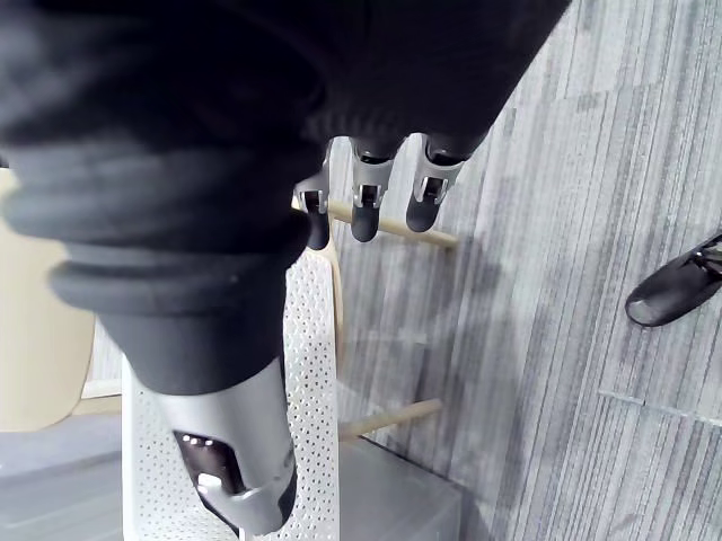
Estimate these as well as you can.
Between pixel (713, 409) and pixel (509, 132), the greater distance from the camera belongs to pixel (509, 132).
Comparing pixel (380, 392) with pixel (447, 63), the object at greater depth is pixel (380, 392).
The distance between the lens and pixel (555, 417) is 58.8 cm.
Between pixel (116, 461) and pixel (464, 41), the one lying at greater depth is pixel (116, 461).
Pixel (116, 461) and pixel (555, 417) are 82.3 cm apart.
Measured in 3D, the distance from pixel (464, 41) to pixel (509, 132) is 69.8 cm.
